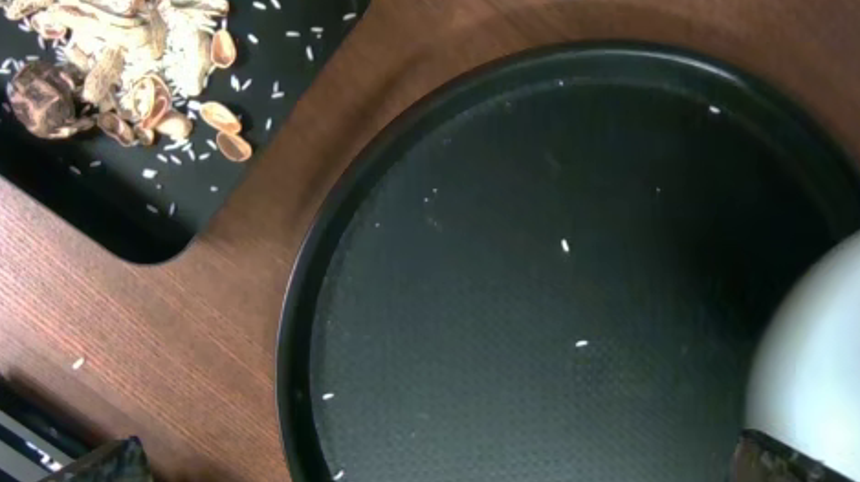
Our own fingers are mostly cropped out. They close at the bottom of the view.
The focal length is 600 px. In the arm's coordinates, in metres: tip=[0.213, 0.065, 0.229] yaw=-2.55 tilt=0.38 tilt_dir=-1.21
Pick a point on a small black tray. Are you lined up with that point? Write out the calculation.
Small black tray: pixel (140, 215)
Going straight down, the gripper lands at: (405, 278)
Gap right in the picture ≈ -0.142 m
Gap up in the picture ≈ 0.034 m
Picture right, in the arm's axes = (cos(yaw), sin(yaw)) = (cos(-2.55), sin(-2.55)) = (-0.830, -0.558)
Picture up, in the arm's axes = (-sin(yaw), cos(yaw)) = (0.558, -0.830)
Move = gap right · picture right + gap up · picture up = -0.142 · (-0.830, -0.558) + 0.034 · (0.558, -0.830) = (0.137, 0.051) m
Goal = tip + move = (0.213, 0.065) + (0.137, 0.051) = (0.350, 0.116) m
Distance to move = √(0.137² + 0.051²) = 0.146 m
Lined up (within 0.02 m)? 0.146 ≥ 0.02, so no
